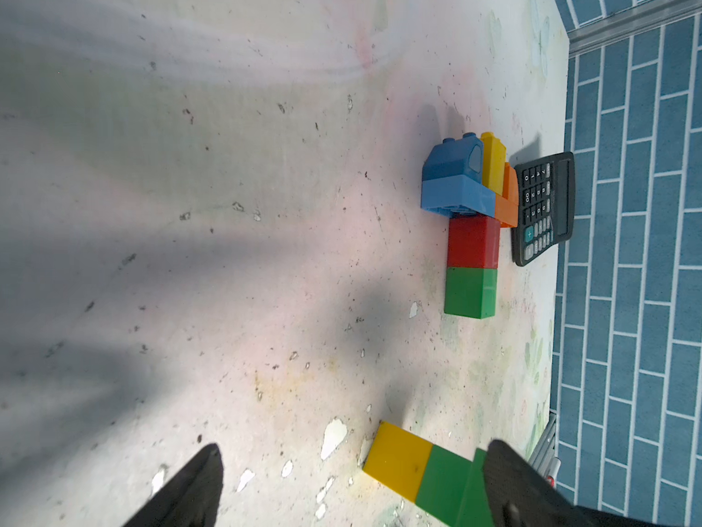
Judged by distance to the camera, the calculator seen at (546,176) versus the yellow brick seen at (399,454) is farther.
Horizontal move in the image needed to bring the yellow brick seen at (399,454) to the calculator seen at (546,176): right.
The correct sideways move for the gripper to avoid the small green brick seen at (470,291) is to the left.
